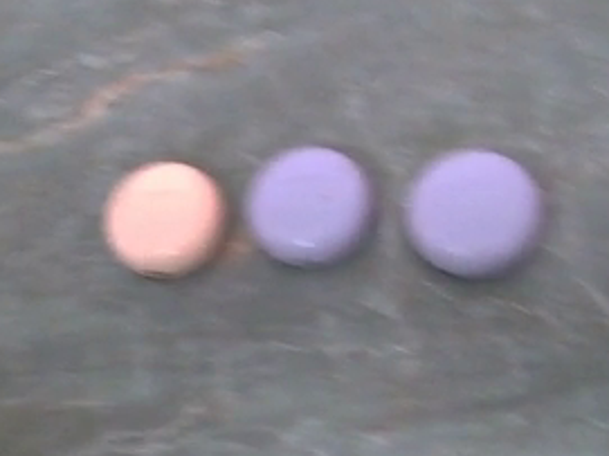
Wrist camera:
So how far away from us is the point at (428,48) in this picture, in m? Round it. 0.39 m.
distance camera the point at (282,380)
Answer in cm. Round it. 33 cm.
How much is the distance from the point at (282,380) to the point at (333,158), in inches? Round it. 4 in.
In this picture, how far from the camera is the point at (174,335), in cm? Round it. 35 cm.
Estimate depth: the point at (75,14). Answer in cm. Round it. 46 cm.
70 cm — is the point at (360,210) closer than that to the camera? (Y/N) Y.
